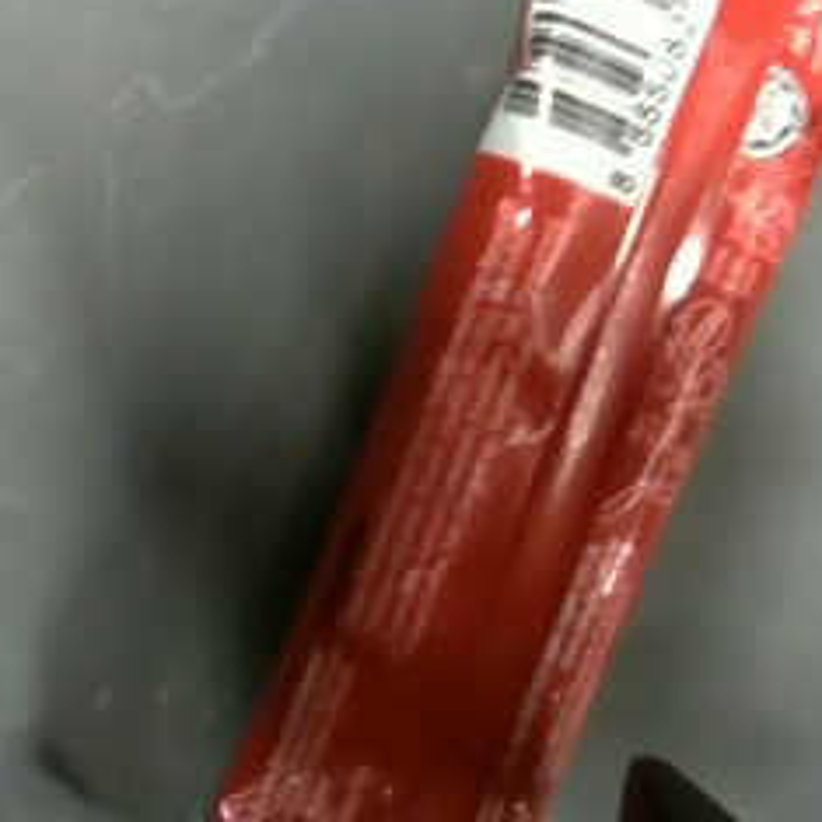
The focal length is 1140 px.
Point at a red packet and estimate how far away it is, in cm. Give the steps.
Position in the image: (383, 802)
Opposite edges: (401, 368), (652, 467)
Apparent size = sqrt((652 - 401)^2 + (467 - 368)^2) = 270 px
Physical size ≈ 2.4 cm
Depth = focal length * physical size / apparent size = 1140 * 2.4 / 270 = 10.1 cm
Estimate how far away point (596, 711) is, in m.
0.117
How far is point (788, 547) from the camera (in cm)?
11.7
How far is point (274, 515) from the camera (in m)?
0.110
